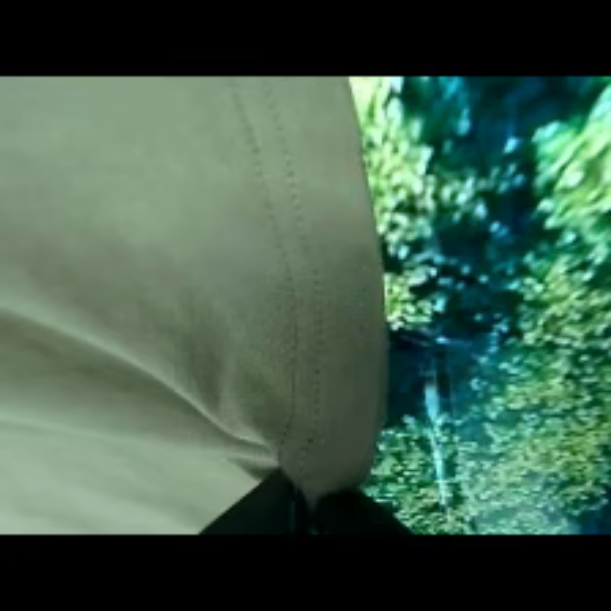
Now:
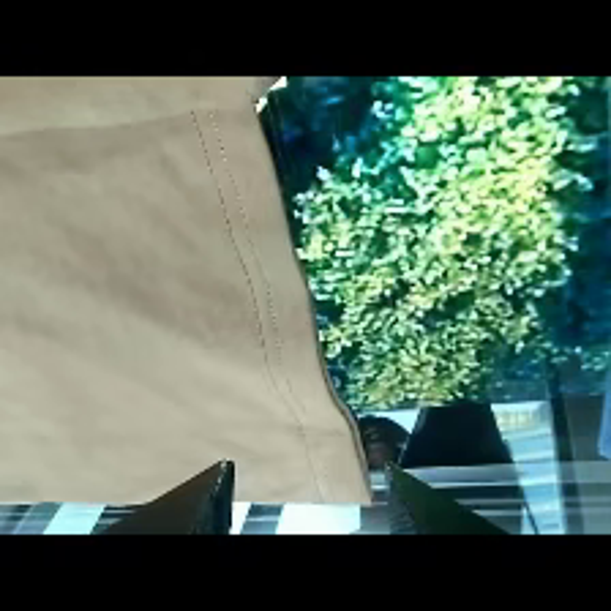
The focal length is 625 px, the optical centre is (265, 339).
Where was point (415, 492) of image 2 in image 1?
on the gripper
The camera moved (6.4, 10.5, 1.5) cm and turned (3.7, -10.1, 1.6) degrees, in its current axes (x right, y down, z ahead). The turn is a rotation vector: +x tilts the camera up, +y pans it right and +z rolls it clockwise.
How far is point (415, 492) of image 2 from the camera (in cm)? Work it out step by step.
Same point in image 1: it moves with the camera, so can't triangulate
Depth by eye ≈ 13.9 cm
